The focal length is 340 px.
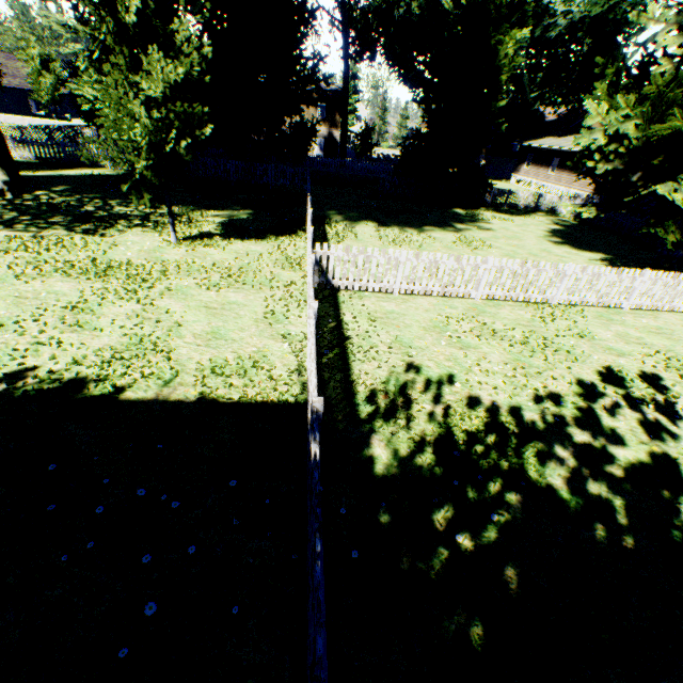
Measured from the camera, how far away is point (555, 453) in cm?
534

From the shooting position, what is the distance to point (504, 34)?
1972cm

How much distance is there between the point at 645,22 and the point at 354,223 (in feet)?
38.7

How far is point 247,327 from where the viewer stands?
750 cm

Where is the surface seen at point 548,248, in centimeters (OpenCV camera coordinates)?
(1010, -457, 1670)

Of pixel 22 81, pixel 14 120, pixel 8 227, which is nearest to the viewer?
pixel 8 227

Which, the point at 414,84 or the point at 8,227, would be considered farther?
the point at 414,84

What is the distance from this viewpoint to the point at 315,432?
3.51 m

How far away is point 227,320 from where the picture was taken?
25.1 feet

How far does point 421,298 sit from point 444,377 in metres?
3.71

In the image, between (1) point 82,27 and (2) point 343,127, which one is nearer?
(1) point 82,27

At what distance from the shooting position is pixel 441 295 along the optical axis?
32.7 feet

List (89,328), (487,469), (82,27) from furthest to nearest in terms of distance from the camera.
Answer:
(82,27), (89,328), (487,469)

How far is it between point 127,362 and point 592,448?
7991 mm

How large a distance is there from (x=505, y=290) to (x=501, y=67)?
17.9 metres

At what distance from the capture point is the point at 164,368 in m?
6.03

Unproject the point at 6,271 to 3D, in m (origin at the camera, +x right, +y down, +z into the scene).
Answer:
(-8.27, -1.73, 8.45)

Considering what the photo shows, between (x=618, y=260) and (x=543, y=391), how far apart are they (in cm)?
1392

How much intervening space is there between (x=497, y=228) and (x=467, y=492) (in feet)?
60.3

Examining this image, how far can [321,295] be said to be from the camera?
932cm

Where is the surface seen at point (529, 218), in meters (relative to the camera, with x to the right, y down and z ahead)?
(12.94, -8.47, 23.47)

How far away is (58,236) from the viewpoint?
10.8m

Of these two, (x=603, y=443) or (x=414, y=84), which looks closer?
(x=603, y=443)
